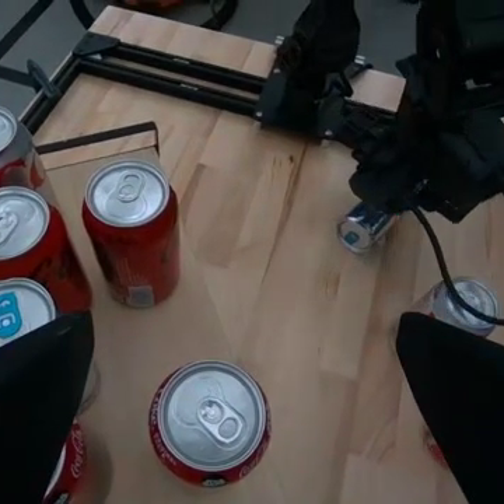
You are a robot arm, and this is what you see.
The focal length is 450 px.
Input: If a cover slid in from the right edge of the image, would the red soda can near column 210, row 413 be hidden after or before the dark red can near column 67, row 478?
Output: before
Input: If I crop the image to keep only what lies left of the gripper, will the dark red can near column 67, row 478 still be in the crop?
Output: yes
